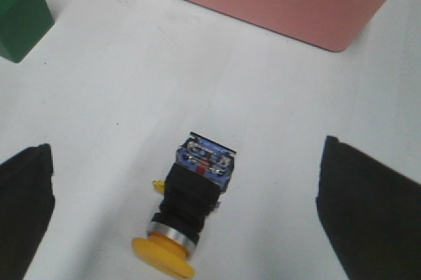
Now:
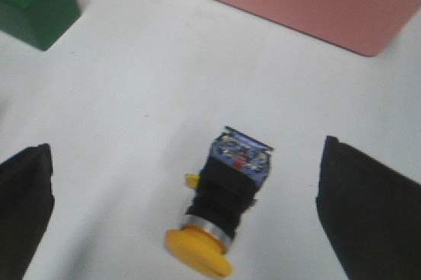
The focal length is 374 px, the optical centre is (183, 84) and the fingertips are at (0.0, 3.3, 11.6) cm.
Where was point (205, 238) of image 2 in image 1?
[168, 245]
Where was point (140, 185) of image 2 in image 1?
[111, 194]
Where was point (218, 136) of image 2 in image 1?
[183, 143]
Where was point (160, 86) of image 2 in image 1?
[131, 93]
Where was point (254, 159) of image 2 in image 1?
[217, 163]
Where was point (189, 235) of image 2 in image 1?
[153, 243]
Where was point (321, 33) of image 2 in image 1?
[290, 31]
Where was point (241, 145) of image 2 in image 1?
[205, 150]
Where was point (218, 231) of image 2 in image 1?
[181, 237]
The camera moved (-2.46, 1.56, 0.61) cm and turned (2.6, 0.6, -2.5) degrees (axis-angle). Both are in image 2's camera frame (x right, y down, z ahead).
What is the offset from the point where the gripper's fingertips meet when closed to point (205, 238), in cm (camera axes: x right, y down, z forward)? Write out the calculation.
In image 1: (168, 245)
Lens distortion: small
Without the rotation = (168, 245) rotated by (-2.6, -0.6, 2.5) degrees = (156, 265)
Parallax in x = 156 - 205 = -49 px
Pixels from centre = 156 - 183 = -27 px
Depth = (focal length * move right - pixels from centre * move ahead) / parallax = (374 * (-2.46) - (-27) * 0.61) / (-49) = (-920.04 - (-16.47)) / (-49) = -903.57 / (-49) = 18.4 cm
Right of the camera = (x - centre x) * depth / focal length = (205 - 183) * 18.4 / 374 = 1.1 cm
Down from the camera = (y - centre y) * depth / focal length = (238 - 84) * 18.4 / 374 = 7.6 cm
Offset = (right, down, depth) - fingertips = (1.1, 7.6, 18.4) - (0.0, 3.3, 11.6) = (1.1, 4.3, 6.8) cm
If I closed now, would that point be between the fingertips? no
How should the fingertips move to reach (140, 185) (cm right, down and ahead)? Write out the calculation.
In image 1: (111, 194)
Lens distortion: small
Without the rotation = (111, 194) rotated by (-2.6, -0.6, 2.5) degrees = (101, 210)
Parallax in x = 101 - 140 = -39 px
Pixels from centre = 101 - 183 = -82 px
Depth = (focal length * move right - pixels from centre * move ahead) / parallax = (374 * (-2.46) - (-82) * 0.61) / (-39) = (-920.04 - (-50.02)) / (-39) = -870.02 / (-39) = 22.3 cm
Right of the camera = (x - centre x) * depth / focal length = (140 - 183) * 22.3 / 374 = -2.6 cm
Down from the camera = (y - centre y) * depth / focal length = (185 - 84) * 22.3 / 374 = 6.0 cm
Offset = (right, down, depth) - fingertips = (-2.6, 6.0, 22.3) - (0.0, 3.3, 11.6) = (-2.6, 2.7, 10.7) cm
If I closed now, would that point be between the fingertips? no
